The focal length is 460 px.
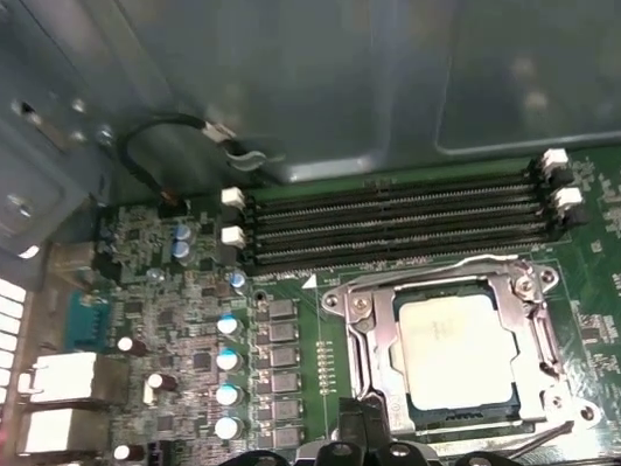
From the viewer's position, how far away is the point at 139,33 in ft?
0.499

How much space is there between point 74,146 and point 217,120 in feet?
0.180

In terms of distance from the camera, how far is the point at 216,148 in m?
0.207

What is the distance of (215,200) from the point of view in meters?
0.235

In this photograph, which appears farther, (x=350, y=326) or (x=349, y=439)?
(x=350, y=326)

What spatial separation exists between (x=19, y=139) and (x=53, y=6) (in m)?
0.043

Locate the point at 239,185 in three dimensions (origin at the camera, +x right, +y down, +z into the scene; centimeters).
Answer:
(-3.5, -2.4, 23.3)

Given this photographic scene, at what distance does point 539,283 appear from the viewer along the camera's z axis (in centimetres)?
19.2

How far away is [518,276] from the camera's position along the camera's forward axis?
0.192 m

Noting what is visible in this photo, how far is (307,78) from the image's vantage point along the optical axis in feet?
0.571

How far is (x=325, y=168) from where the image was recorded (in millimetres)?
228

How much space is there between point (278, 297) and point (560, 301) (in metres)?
0.121

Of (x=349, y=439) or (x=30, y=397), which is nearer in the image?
(x=349, y=439)

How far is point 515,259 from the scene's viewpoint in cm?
19.5

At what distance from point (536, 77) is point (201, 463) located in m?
0.201

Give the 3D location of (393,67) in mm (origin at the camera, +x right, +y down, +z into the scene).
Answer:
(31, -61, 170)

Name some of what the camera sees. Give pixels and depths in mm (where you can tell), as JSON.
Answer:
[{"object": "thin metal square-windowed cpu cover", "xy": [369, 310], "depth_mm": 194}, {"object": "thin wire lever", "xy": [538, 438]}]

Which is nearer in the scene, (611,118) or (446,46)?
(446,46)
